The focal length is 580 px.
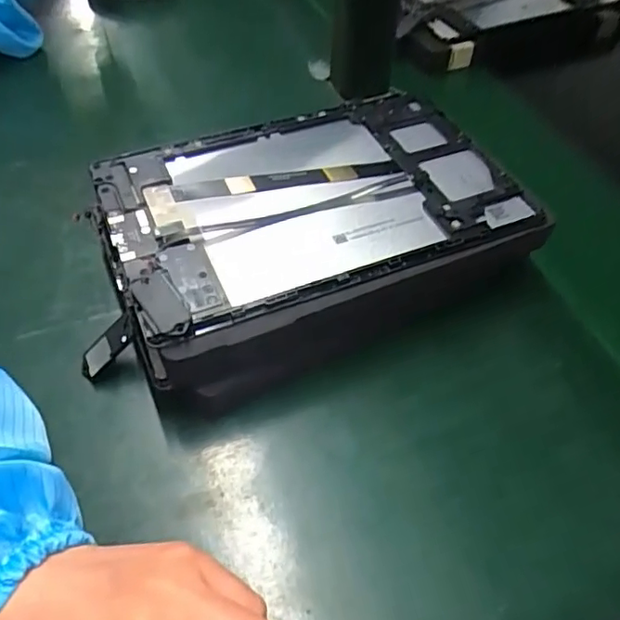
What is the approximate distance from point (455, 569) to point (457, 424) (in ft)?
0.25

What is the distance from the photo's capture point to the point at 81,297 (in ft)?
1.19

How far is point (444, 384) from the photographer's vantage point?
334mm

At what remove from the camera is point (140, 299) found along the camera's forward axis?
11.58 inches

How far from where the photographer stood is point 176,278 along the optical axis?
0.30m

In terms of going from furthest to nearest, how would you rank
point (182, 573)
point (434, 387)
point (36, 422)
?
point (434, 387) → point (36, 422) → point (182, 573)

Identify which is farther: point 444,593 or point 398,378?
point 398,378

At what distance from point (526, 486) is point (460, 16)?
1.561 ft

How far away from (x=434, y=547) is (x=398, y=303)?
128 millimetres

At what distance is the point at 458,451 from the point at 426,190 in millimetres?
156

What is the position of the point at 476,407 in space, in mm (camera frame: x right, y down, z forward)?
(93, 55, 326)

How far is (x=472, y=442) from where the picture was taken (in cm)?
31.2

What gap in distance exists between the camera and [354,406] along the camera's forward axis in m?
0.32

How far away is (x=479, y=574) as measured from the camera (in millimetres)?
272

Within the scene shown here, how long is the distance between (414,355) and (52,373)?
0.688 ft

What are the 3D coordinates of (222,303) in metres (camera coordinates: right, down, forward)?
(-0.044, -0.004, 0.294)

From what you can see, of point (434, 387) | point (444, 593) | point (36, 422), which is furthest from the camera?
point (434, 387)

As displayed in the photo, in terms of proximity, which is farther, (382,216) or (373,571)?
(382,216)

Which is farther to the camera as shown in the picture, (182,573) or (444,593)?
(444,593)

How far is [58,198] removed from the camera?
1.417 feet

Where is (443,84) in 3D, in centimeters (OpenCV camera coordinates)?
(12.9, -21.8, 56.3)

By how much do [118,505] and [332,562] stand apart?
0.355 feet

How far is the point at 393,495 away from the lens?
29.6cm
